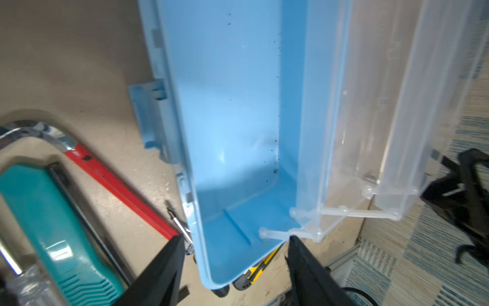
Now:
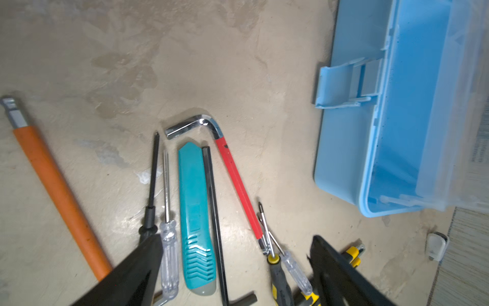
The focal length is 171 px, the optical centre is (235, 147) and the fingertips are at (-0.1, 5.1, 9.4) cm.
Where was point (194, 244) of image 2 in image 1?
[76, 283]
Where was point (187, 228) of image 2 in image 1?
[58, 270]
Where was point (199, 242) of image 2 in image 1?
[81, 279]
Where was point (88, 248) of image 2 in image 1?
out of view
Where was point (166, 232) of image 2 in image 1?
[23, 286]
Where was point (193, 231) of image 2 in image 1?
[68, 271]
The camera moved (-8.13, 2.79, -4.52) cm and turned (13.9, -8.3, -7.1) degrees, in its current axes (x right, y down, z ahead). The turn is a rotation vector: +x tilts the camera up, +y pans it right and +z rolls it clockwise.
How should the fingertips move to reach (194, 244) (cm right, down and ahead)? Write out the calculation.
Match in image 1: (76, 283)
Lens distortion: small
Corrected for the turn = (76, 283) rotated by (-13.9, 8.3, 7.1) degrees = (69, 317)
Shift in x = 69 − 194 = -125 px
Pixels from centre = 69 − 235 = -166 px
Depth = (focal length × move right − pixels from centre × move ahead) / shift = (171 × (-8.13) − (-166) × (-4.52)) / (-125) = (-1390.23 − 750.32) / (-125) = -2140.55 / (-125) = 17.1 cm
Right of the camera ≈ -4.1 cm
Down from the camera ≈ 9.1 cm
From the fingertips = (right, down, depth) − fingertips = (-4.1, 9.1, 17.1) − (-0.1, 5.1, 9.4) = (-4.0, 4.0, 7.7) cm
Between the fingers? no
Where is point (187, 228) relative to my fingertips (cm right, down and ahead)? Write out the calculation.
Match in image 1: (58, 270)
Lens distortion: small
Corrected for the turn = (58, 270) rotated by (-13.9, 8.3, 7.1) degrees = (58, 296)
Shift in x = 58 − 187 = -129 px
Pixels from centre = 58 − 235 = -177 px
Depth = (focal length × move right − pixels from centre × move ahead) / shift = (171 × (-8.13) − (-177) × (-4.52)) / (-129) = (-1390.23 − 800.04) / (-129) = -2190.27 / (-129) = 17.0 cm
Right of the camera ≈ -4.7 cm
Down from the camera ≈ 7.5 cm
From the fingertips = (right, down, depth) − fingertips = (-4.7, 7.5, 17.0) − (-0.1, 5.1, 9.4) = (-4.6, 2.4, 7.6) cm
Between the fingers? no
